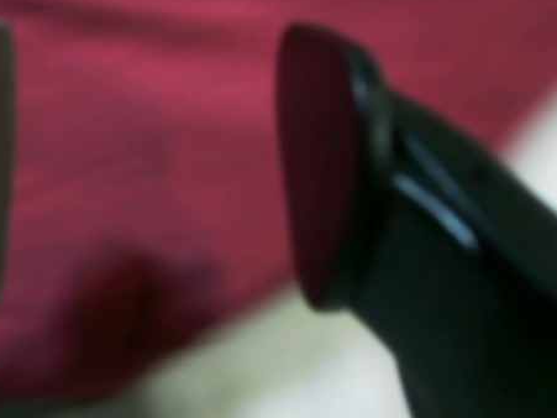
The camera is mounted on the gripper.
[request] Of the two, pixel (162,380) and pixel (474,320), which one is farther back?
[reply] pixel (162,380)
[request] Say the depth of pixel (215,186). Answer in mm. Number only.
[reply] 162
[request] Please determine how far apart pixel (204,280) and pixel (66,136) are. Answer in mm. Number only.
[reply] 48
